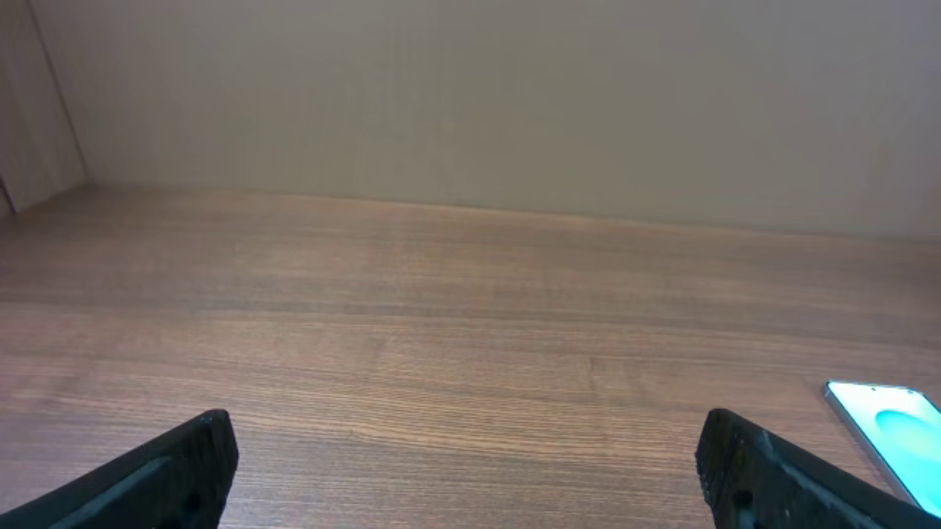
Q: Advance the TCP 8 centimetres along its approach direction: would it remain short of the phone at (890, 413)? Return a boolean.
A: True
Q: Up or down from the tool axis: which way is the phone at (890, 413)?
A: Move the gripper down.
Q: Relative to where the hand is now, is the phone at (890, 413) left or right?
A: Right for the phone at (890, 413).
